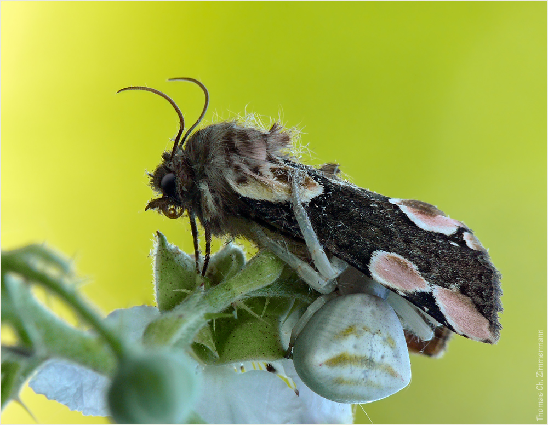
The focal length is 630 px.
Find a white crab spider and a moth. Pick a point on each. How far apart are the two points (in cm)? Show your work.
White crab spider: at (347, 325), depth ≈ 3.3 cm
Moth: at (327, 228), depth ≈ 3.6 cm
Gap across the image ≈ 0.5 cm
Depth gap = 3.6 − 3.3 = 0.3 cm
Total distance = √(gap across the image² + depth gap²) = √(0.5² + 0.3²) = 0.6 cm
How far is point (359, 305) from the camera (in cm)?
3.4
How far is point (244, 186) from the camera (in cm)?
3.6
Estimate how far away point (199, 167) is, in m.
0.037
